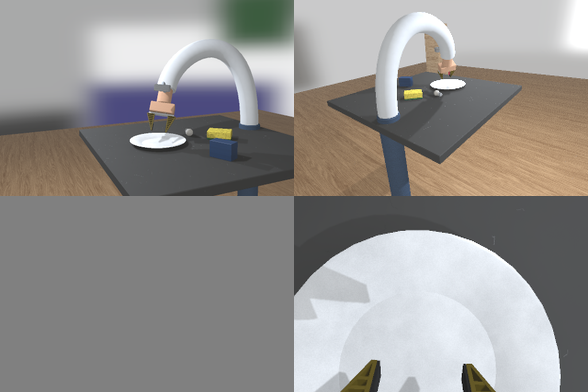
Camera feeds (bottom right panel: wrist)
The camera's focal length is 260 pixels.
If the hand keeps moving straight where it points, how far until the fingertips are level with the plate?
a) 0.044m
b) 0.029m
Answer: a)
